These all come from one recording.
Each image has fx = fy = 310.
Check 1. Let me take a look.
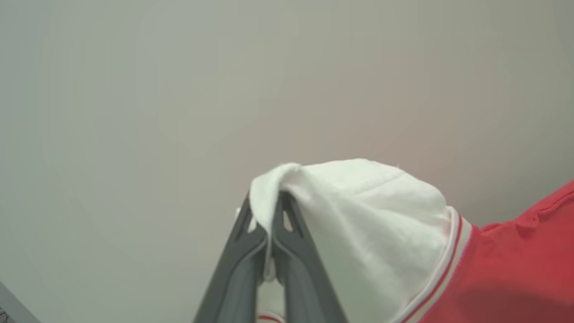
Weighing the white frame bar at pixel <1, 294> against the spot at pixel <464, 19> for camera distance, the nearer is the white frame bar at pixel <1, 294>.
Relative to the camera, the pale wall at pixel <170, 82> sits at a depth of 30.7 cm.
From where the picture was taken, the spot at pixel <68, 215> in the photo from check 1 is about 31.7 cm away.
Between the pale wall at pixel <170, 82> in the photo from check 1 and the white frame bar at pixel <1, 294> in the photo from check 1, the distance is 27.4 cm.
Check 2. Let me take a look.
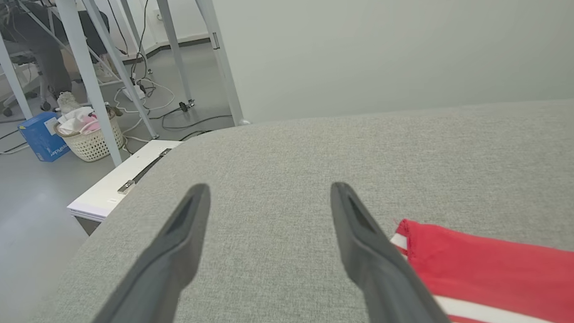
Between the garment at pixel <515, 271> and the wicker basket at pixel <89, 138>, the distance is 146.3 cm.
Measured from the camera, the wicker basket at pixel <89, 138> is 125.6 cm away.
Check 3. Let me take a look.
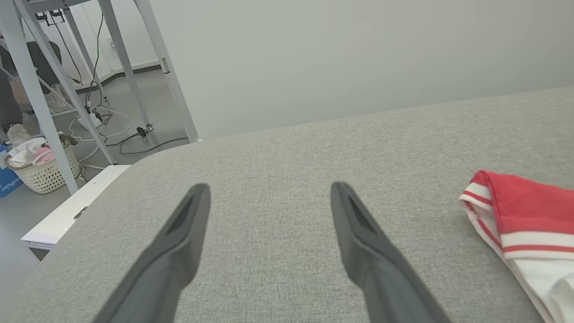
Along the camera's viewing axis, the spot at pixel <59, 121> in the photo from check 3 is 213.7 cm out.
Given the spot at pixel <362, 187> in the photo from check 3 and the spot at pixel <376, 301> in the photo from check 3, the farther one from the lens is the spot at pixel <362, 187> in the photo from check 3.
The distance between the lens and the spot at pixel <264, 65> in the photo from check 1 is 32.7 cm.
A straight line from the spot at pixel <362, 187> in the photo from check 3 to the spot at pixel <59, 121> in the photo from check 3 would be 256.5 cm long.
